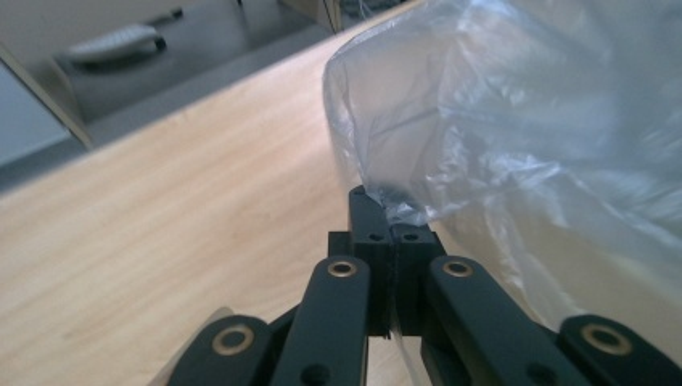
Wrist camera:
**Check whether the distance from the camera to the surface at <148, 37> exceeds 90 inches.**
no

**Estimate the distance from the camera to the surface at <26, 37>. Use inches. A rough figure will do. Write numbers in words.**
forty-one inches

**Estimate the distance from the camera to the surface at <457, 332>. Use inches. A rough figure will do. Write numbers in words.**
two inches

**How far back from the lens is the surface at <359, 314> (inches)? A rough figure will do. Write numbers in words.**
two inches

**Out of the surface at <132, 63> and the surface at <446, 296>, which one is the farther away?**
the surface at <132, 63>

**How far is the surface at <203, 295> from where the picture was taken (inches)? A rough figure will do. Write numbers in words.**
nine inches

